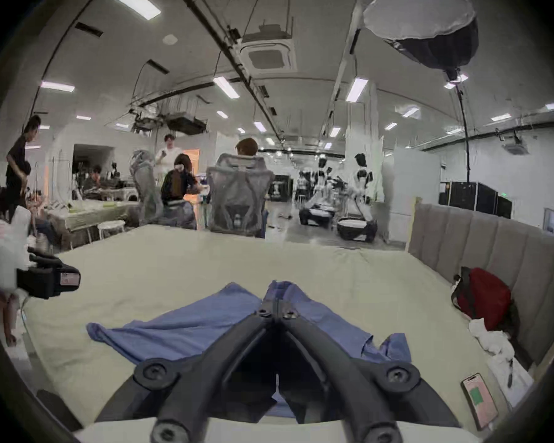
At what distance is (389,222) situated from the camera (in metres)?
2.676

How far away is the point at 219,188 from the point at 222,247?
0.546m

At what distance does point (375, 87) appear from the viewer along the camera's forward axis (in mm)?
4428

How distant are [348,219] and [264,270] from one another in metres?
2.700

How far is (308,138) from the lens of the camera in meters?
7.622

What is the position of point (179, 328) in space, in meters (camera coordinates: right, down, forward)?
(-0.230, 0.249, 0.321)

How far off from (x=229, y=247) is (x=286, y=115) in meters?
8.426

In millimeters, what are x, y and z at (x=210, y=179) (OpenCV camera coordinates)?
(-493, -309, 1218)

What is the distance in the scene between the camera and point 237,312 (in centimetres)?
41.8

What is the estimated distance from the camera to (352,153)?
5309 mm

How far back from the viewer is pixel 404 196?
99.26 inches

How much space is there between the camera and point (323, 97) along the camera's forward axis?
235.65 inches

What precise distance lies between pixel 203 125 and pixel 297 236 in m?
6.542

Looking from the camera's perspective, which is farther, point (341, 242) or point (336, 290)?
point (341, 242)

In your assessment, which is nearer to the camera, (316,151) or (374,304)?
(374,304)

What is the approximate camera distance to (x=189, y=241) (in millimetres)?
941

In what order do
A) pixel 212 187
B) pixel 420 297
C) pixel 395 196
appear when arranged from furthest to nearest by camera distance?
pixel 395 196
pixel 212 187
pixel 420 297

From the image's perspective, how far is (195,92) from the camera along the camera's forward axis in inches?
225.55

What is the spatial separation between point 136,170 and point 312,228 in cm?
315.0

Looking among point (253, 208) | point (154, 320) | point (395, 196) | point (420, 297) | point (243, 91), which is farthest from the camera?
point (243, 91)

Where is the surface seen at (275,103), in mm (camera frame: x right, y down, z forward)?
(-82, -5411, 6879)

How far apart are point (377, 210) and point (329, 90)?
17.531ft

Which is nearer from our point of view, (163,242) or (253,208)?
(163,242)
